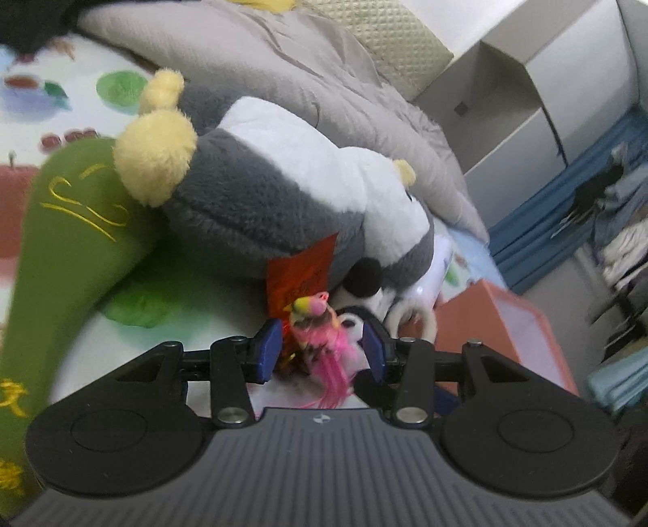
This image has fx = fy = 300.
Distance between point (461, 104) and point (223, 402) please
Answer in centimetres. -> 232.0
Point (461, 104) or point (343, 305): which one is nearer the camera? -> point (343, 305)
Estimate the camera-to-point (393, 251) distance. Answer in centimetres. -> 25.6
